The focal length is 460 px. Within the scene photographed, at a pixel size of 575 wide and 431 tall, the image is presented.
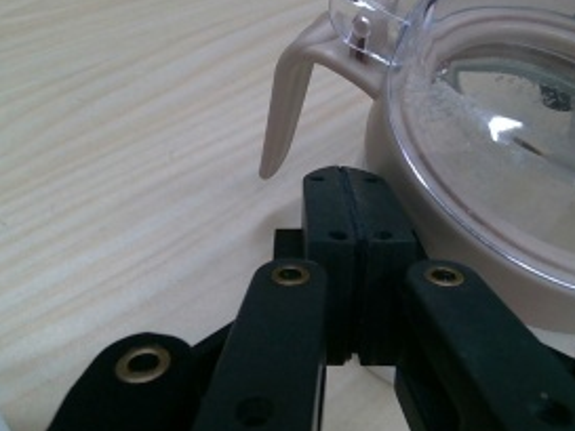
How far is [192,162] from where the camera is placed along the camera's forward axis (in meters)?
0.20

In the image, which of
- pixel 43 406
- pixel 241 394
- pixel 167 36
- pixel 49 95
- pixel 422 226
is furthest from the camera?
pixel 167 36

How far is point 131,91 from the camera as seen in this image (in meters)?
0.21

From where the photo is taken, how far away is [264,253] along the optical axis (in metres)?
0.17

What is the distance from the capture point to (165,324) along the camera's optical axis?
0.16m

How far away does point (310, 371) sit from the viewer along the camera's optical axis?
56 mm

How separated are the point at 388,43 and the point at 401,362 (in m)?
0.08

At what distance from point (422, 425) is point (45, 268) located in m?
0.14

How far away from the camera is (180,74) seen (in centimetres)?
22.1

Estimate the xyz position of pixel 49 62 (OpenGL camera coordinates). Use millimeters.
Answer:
(-112, 73, -219)

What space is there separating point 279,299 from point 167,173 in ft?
0.44

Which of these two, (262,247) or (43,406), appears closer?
(43,406)

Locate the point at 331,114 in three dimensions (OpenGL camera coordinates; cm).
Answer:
(2.1, 4.8, -21.6)

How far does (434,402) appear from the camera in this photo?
7.0 cm

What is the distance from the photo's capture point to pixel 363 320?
84 millimetres

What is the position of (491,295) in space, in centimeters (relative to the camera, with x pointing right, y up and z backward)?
(3.2, -1.2, -6.9)

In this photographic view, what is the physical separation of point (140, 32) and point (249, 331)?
0.705 feet

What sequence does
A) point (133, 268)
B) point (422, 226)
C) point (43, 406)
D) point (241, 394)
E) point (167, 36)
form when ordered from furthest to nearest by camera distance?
1. point (167, 36)
2. point (133, 268)
3. point (43, 406)
4. point (422, 226)
5. point (241, 394)

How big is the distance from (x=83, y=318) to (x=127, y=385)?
0.11m

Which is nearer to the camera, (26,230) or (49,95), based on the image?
(26,230)

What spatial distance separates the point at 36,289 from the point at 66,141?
0.216ft

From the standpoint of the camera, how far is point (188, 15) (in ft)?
0.80

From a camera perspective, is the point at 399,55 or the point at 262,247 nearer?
the point at 399,55
